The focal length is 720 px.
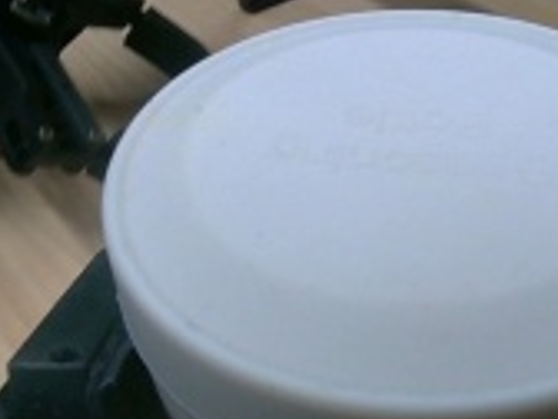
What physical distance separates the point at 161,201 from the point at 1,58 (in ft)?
0.719

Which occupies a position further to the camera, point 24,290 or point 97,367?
point 24,290

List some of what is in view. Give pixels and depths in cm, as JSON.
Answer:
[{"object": "white lid", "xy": [420, 194], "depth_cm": 6.6}]

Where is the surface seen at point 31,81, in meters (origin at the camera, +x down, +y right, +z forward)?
(-0.046, -0.088, 0.265)

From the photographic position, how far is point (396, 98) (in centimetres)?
7.6

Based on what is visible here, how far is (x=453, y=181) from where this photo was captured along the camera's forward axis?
0.218ft

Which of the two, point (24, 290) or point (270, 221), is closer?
point (270, 221)

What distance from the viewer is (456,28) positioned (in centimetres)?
8.4

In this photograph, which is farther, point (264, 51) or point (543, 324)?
point (264, 51)

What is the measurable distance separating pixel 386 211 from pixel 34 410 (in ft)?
0.128

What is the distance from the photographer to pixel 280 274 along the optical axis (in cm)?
6.0

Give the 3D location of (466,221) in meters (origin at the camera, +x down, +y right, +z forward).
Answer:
(0.001, 0.017, 0.063)

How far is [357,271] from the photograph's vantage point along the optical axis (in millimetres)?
60

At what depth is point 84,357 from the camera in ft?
0.235

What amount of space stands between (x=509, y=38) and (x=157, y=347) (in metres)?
0.052

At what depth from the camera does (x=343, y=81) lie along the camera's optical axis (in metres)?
0.078

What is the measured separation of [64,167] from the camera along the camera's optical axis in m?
0.279

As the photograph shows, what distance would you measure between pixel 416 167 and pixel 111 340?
0.118ft
